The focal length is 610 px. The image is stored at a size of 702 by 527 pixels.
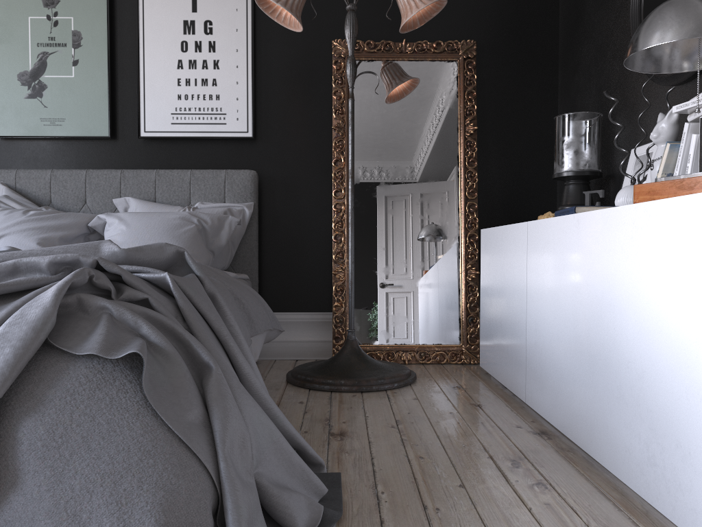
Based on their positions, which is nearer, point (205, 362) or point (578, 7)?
point (205, 362)

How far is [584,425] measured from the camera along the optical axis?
2.14m

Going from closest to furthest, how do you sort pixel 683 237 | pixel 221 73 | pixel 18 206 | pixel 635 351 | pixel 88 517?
pixel 88 517, pixel 683 237, pixel 635 351, pixel 18 206, pixel 221 73

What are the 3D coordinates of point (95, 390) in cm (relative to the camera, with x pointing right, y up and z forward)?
(-61, -27, 145)

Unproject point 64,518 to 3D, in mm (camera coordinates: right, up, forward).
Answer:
(-605, -513, 1285)

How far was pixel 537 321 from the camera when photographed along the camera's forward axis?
2642mm

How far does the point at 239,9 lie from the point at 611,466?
361 centimetres

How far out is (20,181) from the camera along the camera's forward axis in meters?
4.02

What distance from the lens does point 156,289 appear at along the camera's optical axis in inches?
73.2

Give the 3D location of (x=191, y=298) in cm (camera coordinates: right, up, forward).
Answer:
(-49, -7, 188)

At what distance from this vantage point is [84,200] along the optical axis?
4.02 meters

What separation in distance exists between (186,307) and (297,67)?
2838mm

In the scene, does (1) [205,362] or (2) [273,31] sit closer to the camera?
(1) [205,362]

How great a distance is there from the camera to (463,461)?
2.17 metres

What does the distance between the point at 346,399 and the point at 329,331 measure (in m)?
1.18

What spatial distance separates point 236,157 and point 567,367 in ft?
9.03

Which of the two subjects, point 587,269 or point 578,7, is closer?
point 587,269

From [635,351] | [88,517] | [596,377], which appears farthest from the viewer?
[596,377]

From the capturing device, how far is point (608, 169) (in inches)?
135

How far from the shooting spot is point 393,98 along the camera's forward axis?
414 centimetres

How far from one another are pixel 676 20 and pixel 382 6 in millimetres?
2917

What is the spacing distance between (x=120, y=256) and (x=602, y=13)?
3.07 meters

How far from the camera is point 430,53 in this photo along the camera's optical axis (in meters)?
4.16
